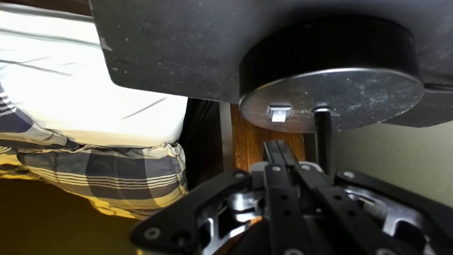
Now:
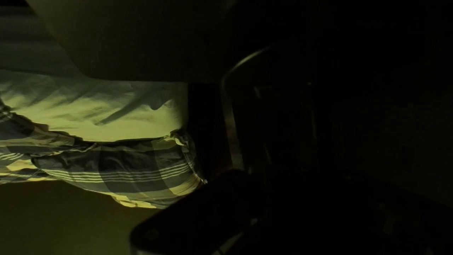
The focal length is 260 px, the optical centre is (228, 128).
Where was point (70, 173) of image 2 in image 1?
[55, 173]
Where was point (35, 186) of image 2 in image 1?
[6, 184]
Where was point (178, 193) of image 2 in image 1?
[161, 204]
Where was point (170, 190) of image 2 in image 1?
[154, 200]
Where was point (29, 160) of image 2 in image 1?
[14, 155]
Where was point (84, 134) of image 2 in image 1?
[78, 135]
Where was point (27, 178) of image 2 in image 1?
[2, 174]
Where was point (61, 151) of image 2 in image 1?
[50, 150]
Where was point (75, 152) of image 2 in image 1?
[65, 152]
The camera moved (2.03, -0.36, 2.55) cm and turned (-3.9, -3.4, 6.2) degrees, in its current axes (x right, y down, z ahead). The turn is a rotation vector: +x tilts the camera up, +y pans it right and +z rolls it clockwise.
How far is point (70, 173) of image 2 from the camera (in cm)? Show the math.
In image 1: (55, 173)
Lens distortion: small
With the camera's turn undone = (55, 173) rotated by (3.9, 3.4, -6.2) degrees = (83, 170)
Parallax in x = 83 - 70 = 13 px
Pixels from centre = 83 - 228 = -145 px
Depth = (focal length · move right - pixels from centre · move ahead) / parallax = (260 · 2.03 - (-145) · 2.55) / 13 = (527.8 - (-369.75)) / 13 = 897.55 / 13 = 69.0 cm
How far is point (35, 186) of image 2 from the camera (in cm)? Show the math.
In image 1: (6, 184)
Lens distortion: small
With the camera's turn undone = (6, 184) rotated by (3.9, 3.4, -6.2) degrees = (40, 185)
Parallax in x = 40 - 35 = 5 px, too small to triangulate
Estimated depth ≈ 142.8 cm
